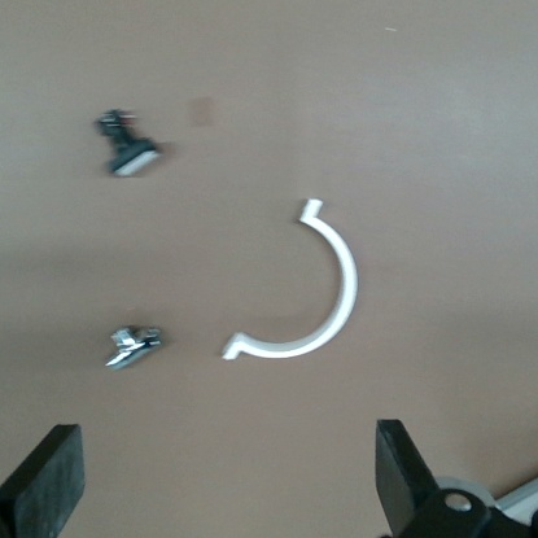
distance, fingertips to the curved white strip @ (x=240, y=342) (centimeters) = 38.9
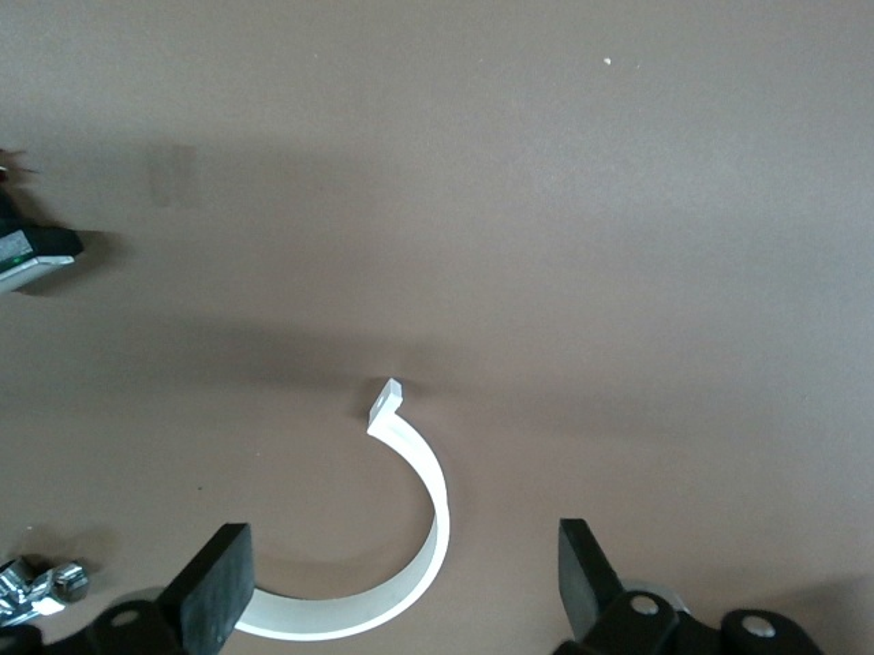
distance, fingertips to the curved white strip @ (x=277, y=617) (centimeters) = 22.2
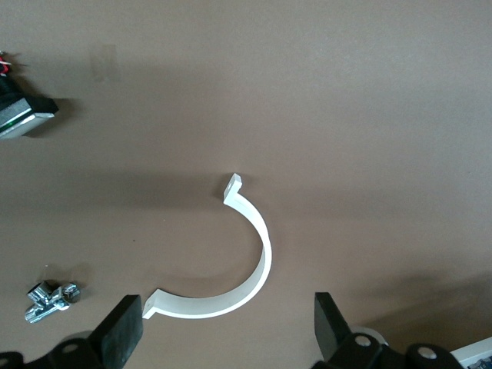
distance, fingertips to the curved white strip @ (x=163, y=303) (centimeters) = 21.0
